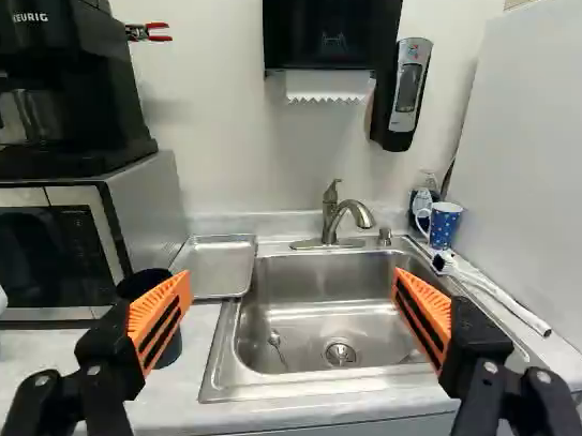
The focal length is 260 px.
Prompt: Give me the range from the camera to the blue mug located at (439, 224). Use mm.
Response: Its depth is about 811 mm.

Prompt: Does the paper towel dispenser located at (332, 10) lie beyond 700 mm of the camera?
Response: no

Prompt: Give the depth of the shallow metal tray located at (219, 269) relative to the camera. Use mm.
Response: About 746 mm from the camera.

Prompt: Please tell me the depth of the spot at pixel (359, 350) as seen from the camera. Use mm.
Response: Roughly 746 mm.

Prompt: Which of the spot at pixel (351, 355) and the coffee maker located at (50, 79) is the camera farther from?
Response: the spot at pixel (351, 355)

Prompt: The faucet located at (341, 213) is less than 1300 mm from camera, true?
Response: yes

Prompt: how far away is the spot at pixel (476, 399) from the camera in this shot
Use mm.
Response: The spot at pixel (476, 399) sits about 92 mm away.

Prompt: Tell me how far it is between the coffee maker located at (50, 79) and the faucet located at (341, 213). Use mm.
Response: About 719 mm.

